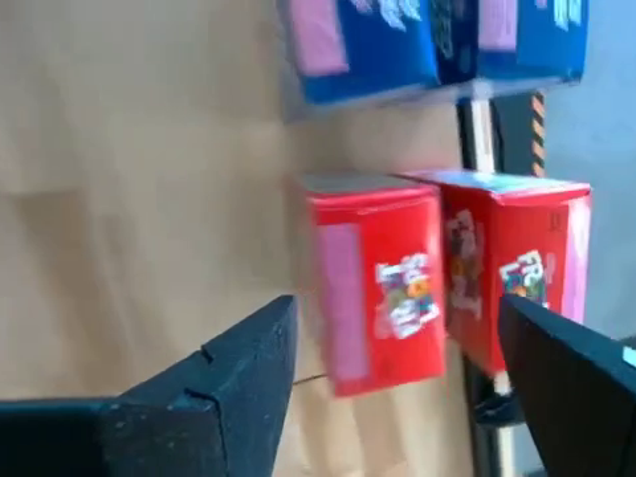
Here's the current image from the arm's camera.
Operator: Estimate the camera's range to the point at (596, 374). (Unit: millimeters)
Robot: Around 63mm
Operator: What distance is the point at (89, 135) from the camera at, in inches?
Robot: Around 10.7in
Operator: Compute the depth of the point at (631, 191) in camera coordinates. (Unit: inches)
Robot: Around 54.2in
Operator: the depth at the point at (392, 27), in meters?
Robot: Around 0.124m
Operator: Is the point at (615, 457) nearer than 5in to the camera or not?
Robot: Yes
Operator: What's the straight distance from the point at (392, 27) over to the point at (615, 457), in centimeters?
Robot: Around 11.7cm
